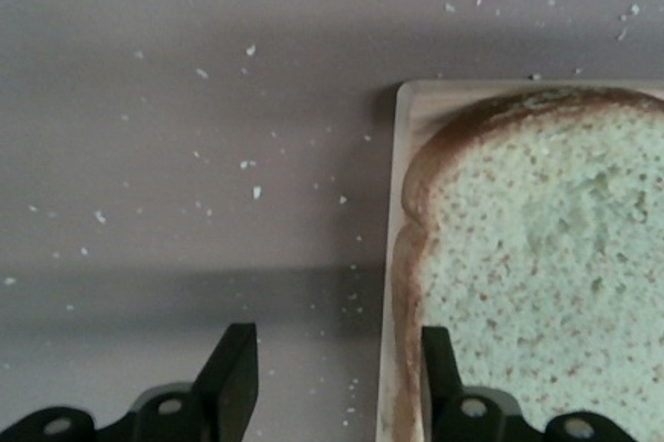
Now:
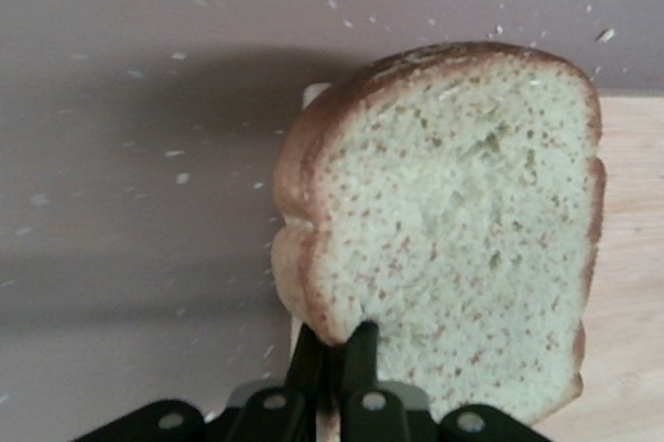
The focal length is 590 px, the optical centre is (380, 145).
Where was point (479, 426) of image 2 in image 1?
on the gripper
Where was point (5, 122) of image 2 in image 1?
[60, 130]
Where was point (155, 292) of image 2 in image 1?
[228, 317]
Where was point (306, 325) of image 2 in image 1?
on the gripper
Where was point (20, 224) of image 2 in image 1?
[81, 242]
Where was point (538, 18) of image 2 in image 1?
out of view
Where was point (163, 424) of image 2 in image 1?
on the gripper
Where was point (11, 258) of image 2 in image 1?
[73, 279]
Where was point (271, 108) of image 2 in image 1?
[357, 110]
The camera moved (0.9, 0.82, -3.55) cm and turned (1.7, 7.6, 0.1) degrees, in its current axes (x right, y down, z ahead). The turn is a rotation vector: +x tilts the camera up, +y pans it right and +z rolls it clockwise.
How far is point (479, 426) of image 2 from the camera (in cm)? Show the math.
Match in image 1: it moves with the camera, so can't triangulate
Estimated depth ≈ 10.7 cm
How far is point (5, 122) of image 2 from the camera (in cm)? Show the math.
Match in image 1: (60, 130)
Lens distortion: small
Corrected for the turn = (60, 130) rotated by (-1.7, -7.6, -0.1) degrees = (-50, 148)
Shift in x = -50 - 5 = -55 px
Pixels from centre = -50 - 380 = -430 px
Depth = (focal length * move right - pixels from centre * move ahead) / shift = (590 * 0.9 - (-430) * (-3.55)) / (-55) = (531 - 1526.5) / (-55) = -995.5 / (-55) = 18.1 cm
